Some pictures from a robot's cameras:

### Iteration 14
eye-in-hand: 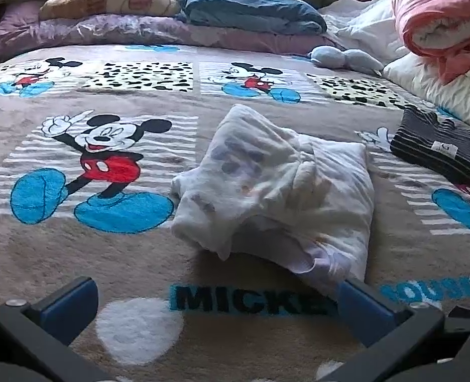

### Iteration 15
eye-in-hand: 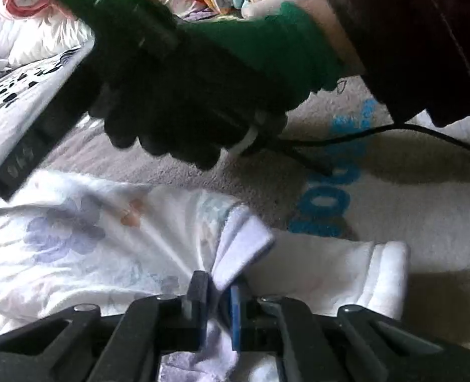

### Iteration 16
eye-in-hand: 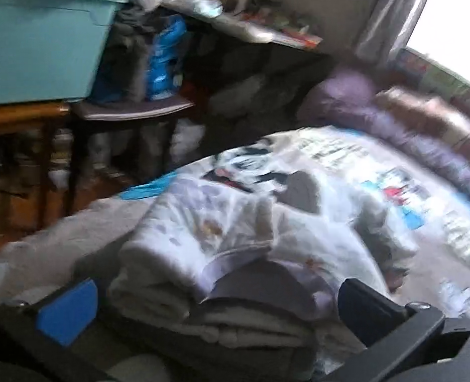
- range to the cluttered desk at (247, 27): 42.7in
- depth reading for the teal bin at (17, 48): 26.0in
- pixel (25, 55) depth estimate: 27.2in
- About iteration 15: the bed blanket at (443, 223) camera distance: 7.2in
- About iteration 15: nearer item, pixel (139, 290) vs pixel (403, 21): pixel (139, 290)
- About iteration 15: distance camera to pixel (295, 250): 6.3in
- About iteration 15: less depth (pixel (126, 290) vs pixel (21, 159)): pixel (126, 290)
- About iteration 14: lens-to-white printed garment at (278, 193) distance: 13.9in
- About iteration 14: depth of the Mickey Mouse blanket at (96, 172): 18.6in
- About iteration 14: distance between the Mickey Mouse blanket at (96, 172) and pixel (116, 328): 10.0in
